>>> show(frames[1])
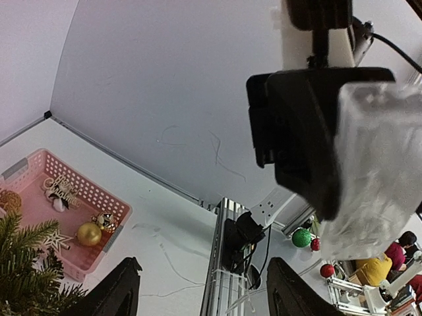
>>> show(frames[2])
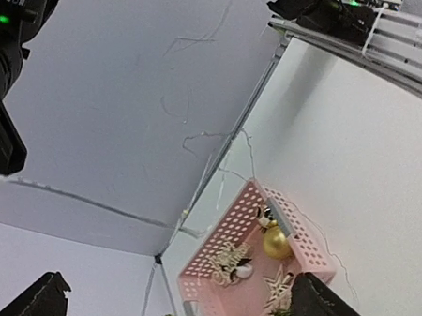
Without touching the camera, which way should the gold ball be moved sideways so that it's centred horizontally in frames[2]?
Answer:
left
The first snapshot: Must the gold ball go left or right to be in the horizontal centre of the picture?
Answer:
right
